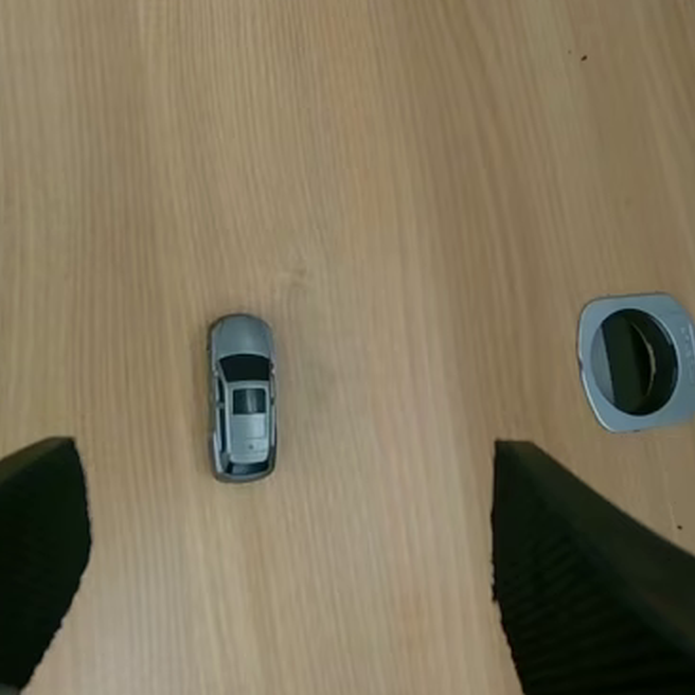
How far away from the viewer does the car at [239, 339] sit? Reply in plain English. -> 30.1 cm, roughly.
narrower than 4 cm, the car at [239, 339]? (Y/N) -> Y.
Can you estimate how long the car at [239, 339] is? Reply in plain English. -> Best guess, 6.7 cm.
